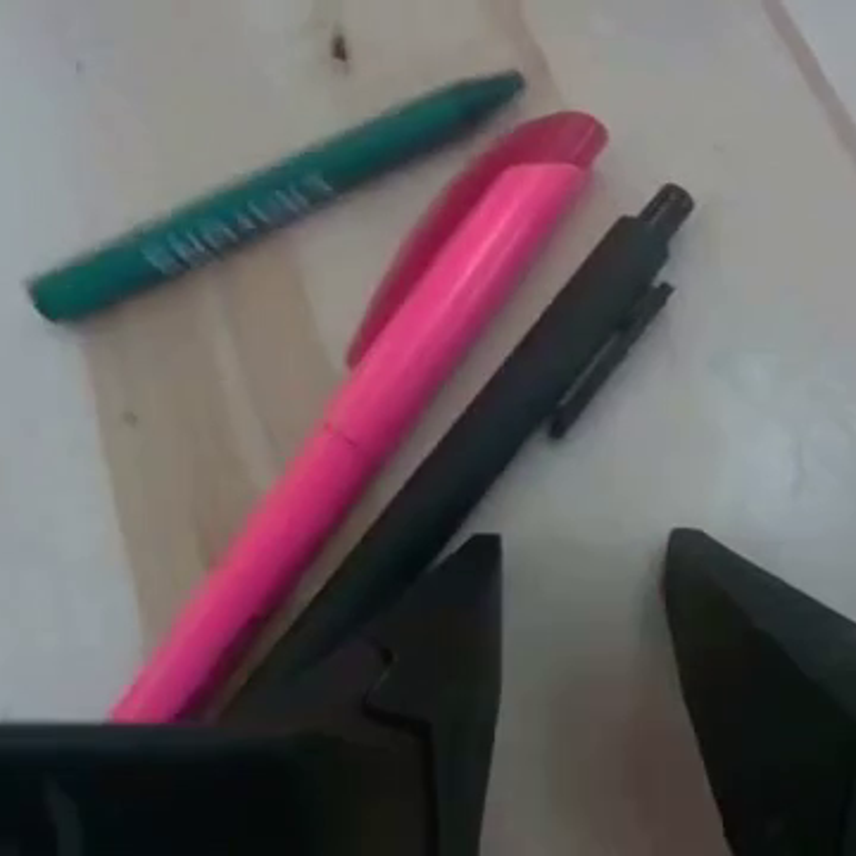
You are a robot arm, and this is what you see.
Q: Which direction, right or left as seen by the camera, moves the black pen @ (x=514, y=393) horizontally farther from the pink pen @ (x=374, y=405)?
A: right
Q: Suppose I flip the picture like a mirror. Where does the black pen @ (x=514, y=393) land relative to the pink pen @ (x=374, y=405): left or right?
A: left
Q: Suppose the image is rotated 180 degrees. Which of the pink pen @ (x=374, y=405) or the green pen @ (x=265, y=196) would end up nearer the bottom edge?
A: the green pen
